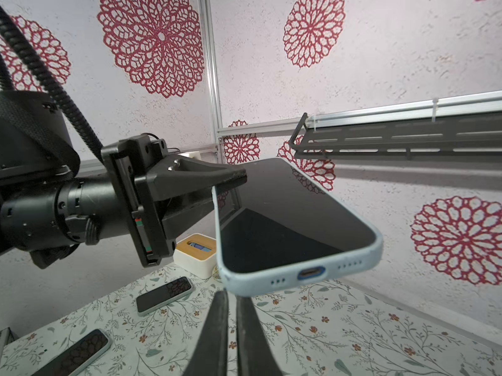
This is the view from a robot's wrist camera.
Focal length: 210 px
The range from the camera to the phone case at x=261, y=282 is 9 centimeters.
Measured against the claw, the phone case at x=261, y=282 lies right.
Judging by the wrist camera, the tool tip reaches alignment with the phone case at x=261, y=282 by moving up.
